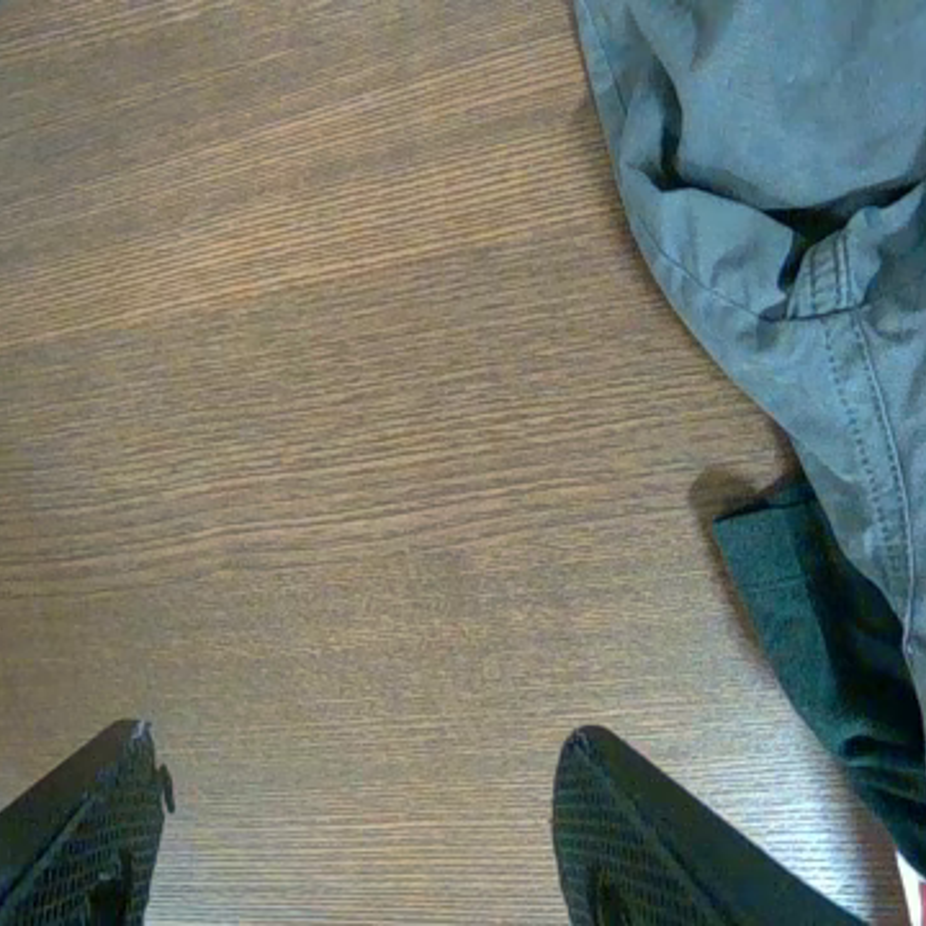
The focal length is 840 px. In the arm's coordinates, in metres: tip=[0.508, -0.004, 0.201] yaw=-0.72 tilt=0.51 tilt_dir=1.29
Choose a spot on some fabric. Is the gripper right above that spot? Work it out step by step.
Fabric: pixel (904, 176)
Going straight down, the gripper lands at: (495, 577)
Error right in the image ≈ 0.119 m
Error up in the image ≈ 0.123 m
Image right, in the arm's axes = (cos(yaw), sin(yaw)) = (cos(-0.72), sin(-0.72)) = (0.752, -0.659)
Image up, in the arm's axes = (-sin(yaw), cos(yaw)) = (0.659, 0.752)
Move = error right * image right + error up * image up = 0.119 * (0.752, -0.659) + 0.123 * (0.659, 0.752) = (0.171, 0.014) m
New position = tip + move = (0.508, -0.004) + (0.171, 0.014) = (0.679, 0.010) m
Length of the move = sqrt(0.171^2 + 0.014^2) = 0.172 m
Lined up (within 0.02 m)? 0.172 >= 0.02, so no
